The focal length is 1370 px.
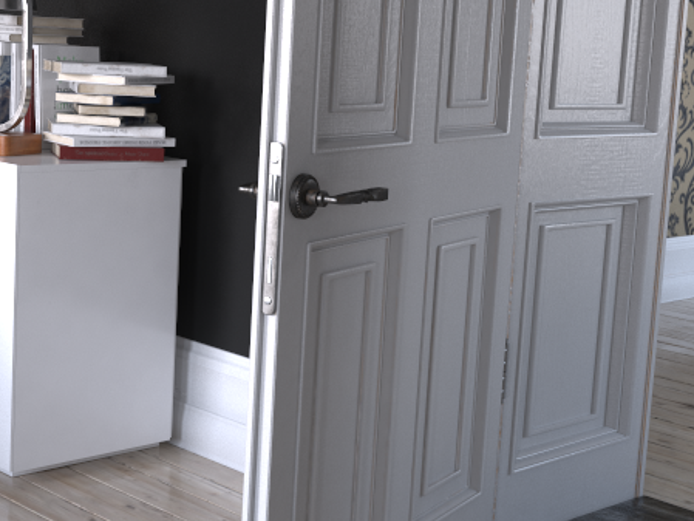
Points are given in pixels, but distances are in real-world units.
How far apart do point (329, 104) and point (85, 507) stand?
1615 mm

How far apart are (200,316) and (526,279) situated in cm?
116

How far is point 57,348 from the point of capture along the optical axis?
12.3 feet

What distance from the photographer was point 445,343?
305 cm

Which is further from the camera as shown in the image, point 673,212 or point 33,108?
point 673,212

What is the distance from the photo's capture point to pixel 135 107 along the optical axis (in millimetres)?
3848

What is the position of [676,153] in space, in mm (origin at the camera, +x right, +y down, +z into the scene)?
(1672, -544, 7010)

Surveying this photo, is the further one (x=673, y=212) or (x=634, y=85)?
(x=673, y=212)

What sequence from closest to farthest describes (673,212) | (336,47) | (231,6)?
(336,47) < (231,6) < (673,212)

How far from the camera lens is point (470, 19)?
294 cm

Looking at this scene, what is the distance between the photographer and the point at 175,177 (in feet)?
13.0

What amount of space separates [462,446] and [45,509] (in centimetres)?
115

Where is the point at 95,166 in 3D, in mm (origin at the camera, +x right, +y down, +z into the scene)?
(-694, -260, 3751)

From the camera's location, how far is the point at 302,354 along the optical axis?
96.6 inches

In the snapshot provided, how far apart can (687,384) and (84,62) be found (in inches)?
109

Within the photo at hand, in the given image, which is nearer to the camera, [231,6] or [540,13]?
[540,13]

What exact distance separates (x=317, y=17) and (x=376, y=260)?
1.83 ft

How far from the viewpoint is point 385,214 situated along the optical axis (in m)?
2.67

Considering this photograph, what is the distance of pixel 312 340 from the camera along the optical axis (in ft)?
8.29

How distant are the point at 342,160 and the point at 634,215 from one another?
1462 millimetres

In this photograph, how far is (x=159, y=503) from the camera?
3682 millimetres

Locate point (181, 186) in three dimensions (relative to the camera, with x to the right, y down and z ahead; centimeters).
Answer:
(-49, -22, 400)

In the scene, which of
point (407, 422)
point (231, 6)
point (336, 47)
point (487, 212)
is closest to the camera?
point (336, 47)
